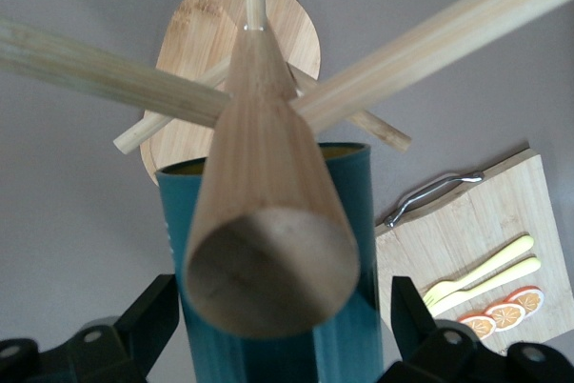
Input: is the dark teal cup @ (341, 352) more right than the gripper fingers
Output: Yes.
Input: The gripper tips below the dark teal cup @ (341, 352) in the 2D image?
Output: No.
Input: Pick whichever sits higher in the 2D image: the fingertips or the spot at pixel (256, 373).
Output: The fingertips.
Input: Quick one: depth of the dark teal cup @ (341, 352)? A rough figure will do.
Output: 11 cm.
